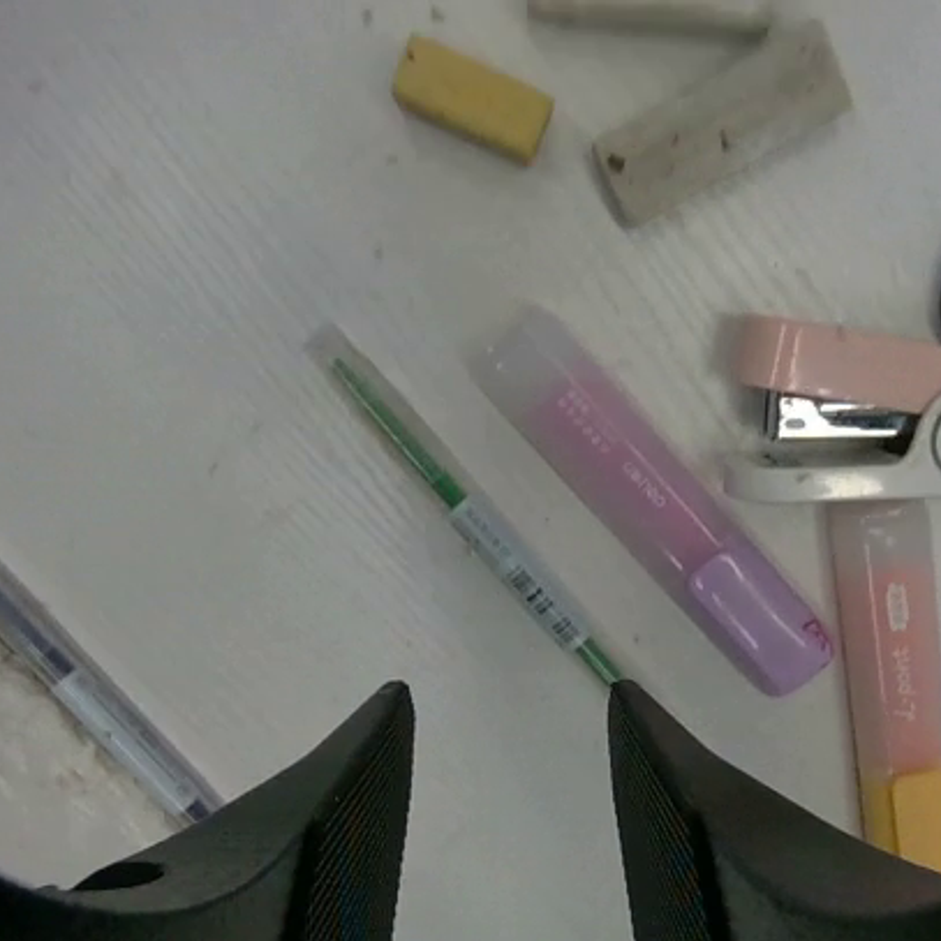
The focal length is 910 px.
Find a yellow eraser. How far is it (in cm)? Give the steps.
Position in the image: (472, 98)
Opposite edges: (399, 64), (545, 133)
Apparent size = sqrt((545 - 399)**2 + (133 - 64)**2) = 161 px
Physical size ~ 3.3 cm
Depth = focal length * physical size / apparent size = 910 * 3.3 / 161 = 18.7 cm
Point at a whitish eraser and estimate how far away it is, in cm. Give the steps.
Position in the image: (720, 121)
Opposite edges: (608, 196), (836, 55)
Apparent size = sqrt((836 - 608)**2 + (196 - 55)**2) = 268 px
Physical size ~ 5.6 cm
Depth = focal length * physical size / apparent size = 910 * 5.6 / 268 = 19.0 cm
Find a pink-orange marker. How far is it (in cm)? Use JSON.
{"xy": [893, 683], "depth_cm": 23.3}
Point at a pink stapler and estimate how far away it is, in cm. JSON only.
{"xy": [870, 412], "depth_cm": 20.6}
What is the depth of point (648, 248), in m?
0.213
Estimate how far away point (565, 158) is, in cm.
20.8
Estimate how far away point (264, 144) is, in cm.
20.7
